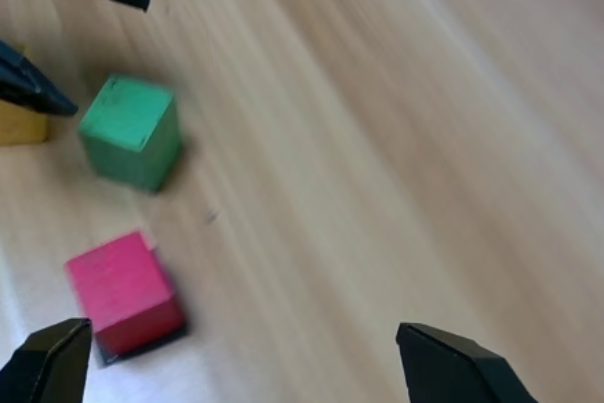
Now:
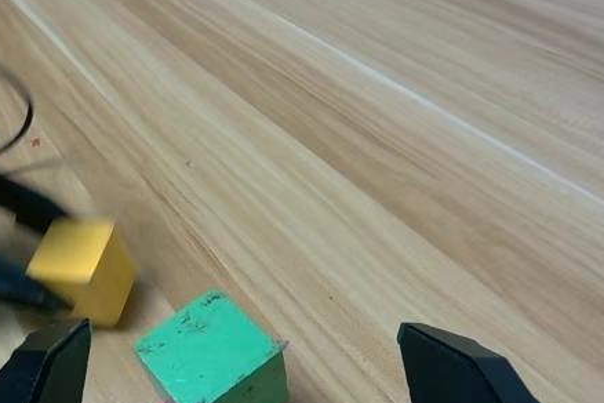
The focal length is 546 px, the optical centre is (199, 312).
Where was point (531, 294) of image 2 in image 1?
[443, 217]
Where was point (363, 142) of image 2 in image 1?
[346, 28]
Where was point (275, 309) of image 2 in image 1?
[213, 184]
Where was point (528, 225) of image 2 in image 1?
[467, 151]
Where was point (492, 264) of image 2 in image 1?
[421, 181]
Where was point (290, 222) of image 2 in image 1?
[250, 99]
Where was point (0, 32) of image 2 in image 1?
out of view
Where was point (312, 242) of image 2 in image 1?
[265, 124]
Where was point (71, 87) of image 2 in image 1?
out of view
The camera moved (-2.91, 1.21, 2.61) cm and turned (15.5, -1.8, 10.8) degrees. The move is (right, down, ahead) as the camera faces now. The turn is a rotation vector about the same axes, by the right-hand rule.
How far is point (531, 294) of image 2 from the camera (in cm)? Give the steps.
Same point in image 1: (443, 217)
Lens distortion: small
With the camera's turn undone = (443, 217) rotated by (-15.5, 1.8, -10.8) degrees = (450, 319)
Disparity in x = 450 − 531 = -81 px
Pixels from centre = 450 − 199 = 251 px
Depth = (focal length × move right − pixels from centre × move ahead) / disparity = (546 × (-2.91) − 251 × 2.61) / (-81) = (-1588.86 − 655.11) / (-81) = -2243.97 / (-81) = 27.7 cm
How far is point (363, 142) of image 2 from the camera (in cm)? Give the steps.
Same point in image 1: (346, 28)
Lens distortion: small
With the camera's turn undone = (346, 28) rotated by (-15.5, 1.8, -10.8) degrees = (311, 173)
Disparity in x = 311 − 363 = -52 px
Pixels from centre = 311 − 199 = 112 px
Depth = (focal length × move right − pixels from centre × move ahead) / disparity = (546 × (-2.91) − 112 × 2.61) / (-52) = (-1588.86 − 292.32) / (-52) = -1881.18 / (-52) = 36.2 cm
